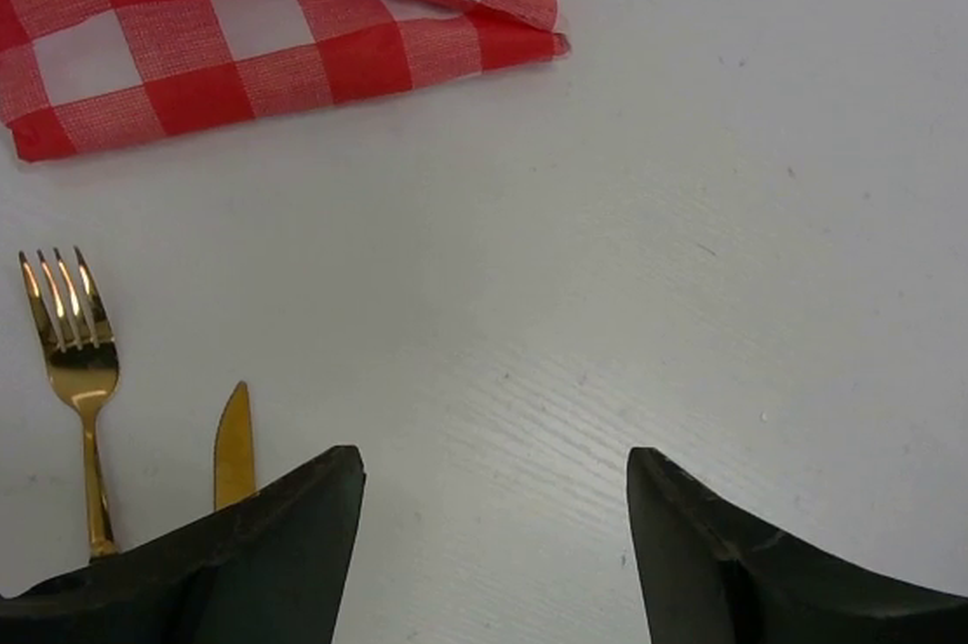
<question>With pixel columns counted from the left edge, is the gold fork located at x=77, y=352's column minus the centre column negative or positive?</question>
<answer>negative</answer>
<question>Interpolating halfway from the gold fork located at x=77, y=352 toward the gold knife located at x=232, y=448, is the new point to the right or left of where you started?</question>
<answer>right</answer>
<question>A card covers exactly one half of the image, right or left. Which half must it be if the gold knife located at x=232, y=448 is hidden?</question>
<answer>left</answer>
